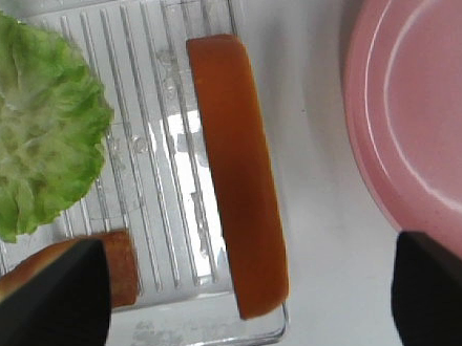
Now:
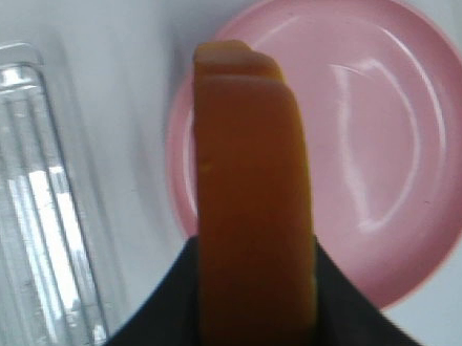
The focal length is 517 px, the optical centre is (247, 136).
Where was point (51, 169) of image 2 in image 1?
hidden
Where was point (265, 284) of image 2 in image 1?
moved
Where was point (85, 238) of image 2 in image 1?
hidden
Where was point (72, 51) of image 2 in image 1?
out of view
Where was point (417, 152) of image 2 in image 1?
out of view
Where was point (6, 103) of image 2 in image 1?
[181, 2]
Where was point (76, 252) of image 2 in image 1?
hidden
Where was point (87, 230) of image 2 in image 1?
hidden
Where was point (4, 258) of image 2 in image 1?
[172, 164]
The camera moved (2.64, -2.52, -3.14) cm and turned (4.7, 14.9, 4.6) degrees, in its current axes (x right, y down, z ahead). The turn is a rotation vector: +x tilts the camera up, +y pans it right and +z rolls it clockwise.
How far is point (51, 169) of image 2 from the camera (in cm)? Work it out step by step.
Same point in image 1: hidden, so can't triangulate
Estimated depth ≈ 30.4 cm
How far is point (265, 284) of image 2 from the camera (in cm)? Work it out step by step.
Same point in image 1: it moved, so can't triangulate
Estimated depth ≈ 7.7 cm
